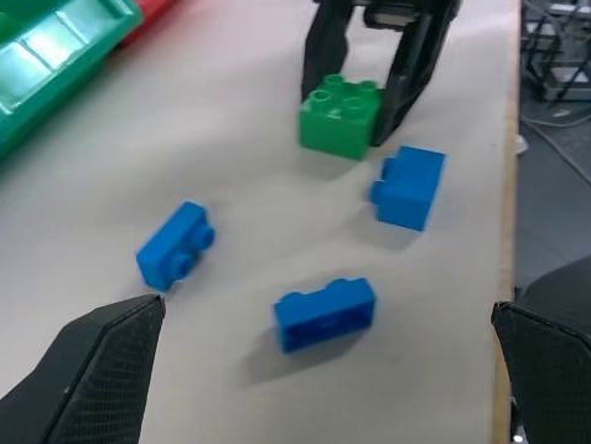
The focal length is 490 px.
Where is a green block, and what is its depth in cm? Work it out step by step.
Pixel: (341, 111)
Edge pixels: (301, 105), (374, 123)
Apparent size = √((374 - 301)² + (123 - 105)²) = 75 px
Actual size ≈ 3.4 cm
Depth = focal length · actual size / apparent size = 490 · 3.4 / 75 = 22.2 cm
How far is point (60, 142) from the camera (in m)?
0.24
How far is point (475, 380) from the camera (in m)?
0.15
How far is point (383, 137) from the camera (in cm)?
22.3
